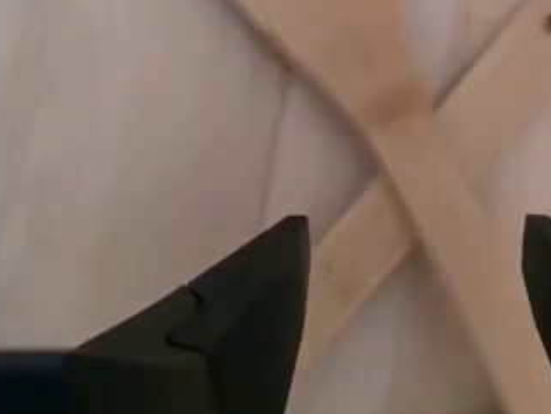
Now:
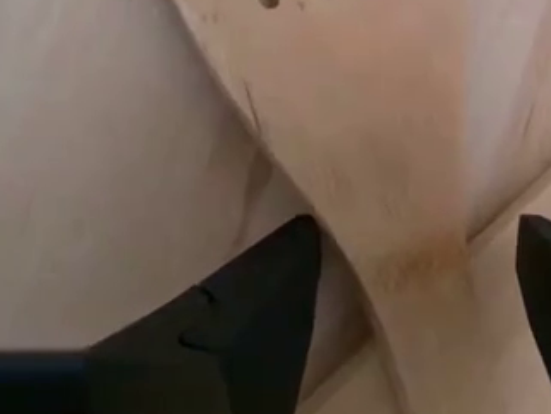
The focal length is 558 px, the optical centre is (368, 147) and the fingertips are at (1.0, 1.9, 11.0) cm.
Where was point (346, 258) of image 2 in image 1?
[347, 113]
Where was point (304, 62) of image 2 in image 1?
out of view
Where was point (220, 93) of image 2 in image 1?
[249, 23]
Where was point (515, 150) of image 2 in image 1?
[462, 39]
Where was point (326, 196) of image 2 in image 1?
[327, 67]
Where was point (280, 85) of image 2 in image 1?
[286, 9]
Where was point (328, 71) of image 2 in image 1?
[317, 2]
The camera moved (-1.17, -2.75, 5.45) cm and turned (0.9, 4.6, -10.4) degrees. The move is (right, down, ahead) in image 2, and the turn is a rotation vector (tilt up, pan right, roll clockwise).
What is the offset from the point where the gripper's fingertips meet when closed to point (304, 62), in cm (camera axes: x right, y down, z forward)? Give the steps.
In image 1: out of view, so can't triangulate
Estimated depth ≈ 9.8 cm
Right of the camera = (x - centre x) * depth / focal length = (304 - 368) * 9.8 / 558 = -1.1 cm
Down from the camera = (y - centre y) * depth / focal length = (62 - 147) * 9.8 / 558 = -1.5 cm
Offset = (right, down, depth) - fingertips = (-1.1, -1.5, 9.8) - (1.0, 1.9, 11.0) = (-2.1, -3.4, -1.2) cm
Between the fingers? no
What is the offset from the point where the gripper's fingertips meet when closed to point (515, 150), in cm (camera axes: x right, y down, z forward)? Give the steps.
In image 1: (462, 39)
Lens distortion: small
Without the rotation = (462, 39) rotated by (-0.9, -4.6, 10.4) degrees = (433, 64)
Shift in y = 64 - 150 = -86 px
Pixels from centre = 64 - 147 = -83 px
Depth = (focal length * move down - pixels from centre * move ahead) / shift = (558 * (-2.75) - (-83) * 5.45) / (-86) = (-1534.5 - (-452.35)) / (-86) = -1082.15 / (-86) = 12.6 cm
Right of the camera = (x - centre x) * depth / focal length = (515 - 368) * 12.6 / 558 = 3.3 cm
Down from the camera = (y - centre y) * depth / focal length = (150 - 147) * 12.6 / 558 = 0.1 cm
Offset = (right, down, depth) - fingertips = (3.3, 0.1, 12.6) - (1.0, 1.9, 11.0) = (2.3, -1.8, 1.6) cm
Between the fingers? no
